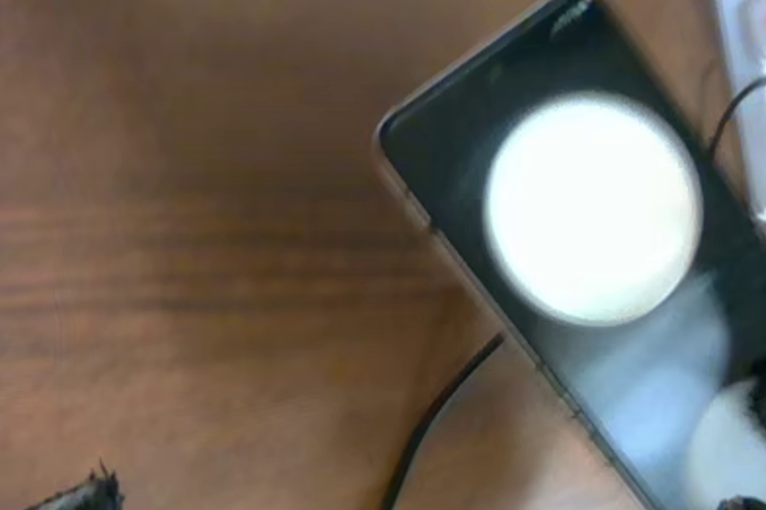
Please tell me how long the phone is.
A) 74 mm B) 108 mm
B

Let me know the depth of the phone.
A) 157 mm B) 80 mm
A

